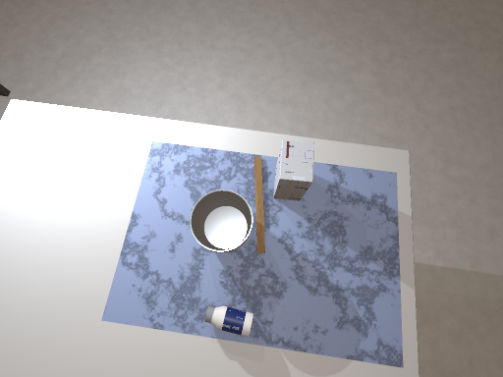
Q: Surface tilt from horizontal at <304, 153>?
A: Roughly 0 degrees
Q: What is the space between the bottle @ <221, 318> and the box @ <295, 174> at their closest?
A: Roughly 25.4 cm
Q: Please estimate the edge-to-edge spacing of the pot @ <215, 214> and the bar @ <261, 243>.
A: Roughly 1.8 cm
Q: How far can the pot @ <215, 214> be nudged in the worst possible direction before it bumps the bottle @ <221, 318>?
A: Roughly 10.8 cm
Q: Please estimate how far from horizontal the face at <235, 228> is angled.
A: Roughly 0 degrees
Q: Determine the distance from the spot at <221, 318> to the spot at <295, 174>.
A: Roughly 31.6 cm
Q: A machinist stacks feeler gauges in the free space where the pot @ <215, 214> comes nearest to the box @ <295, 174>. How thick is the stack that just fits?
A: Roughly 7.0 cm
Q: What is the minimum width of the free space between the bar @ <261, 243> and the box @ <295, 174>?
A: Roughly 2.5 cm
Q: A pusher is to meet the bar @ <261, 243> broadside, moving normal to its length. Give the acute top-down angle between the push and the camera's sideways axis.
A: Roughly 2 degrees
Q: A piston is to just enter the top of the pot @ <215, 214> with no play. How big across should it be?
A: Roughly 11.9 cm
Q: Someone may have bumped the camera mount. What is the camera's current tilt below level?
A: Roughly 72 degrees
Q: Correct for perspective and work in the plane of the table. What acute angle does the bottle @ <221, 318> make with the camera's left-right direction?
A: Roughly 13 degrees
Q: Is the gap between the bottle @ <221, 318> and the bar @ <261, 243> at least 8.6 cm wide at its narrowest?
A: Yep
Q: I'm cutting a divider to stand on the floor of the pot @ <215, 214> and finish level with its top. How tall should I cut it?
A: Roughly 9.0 cm
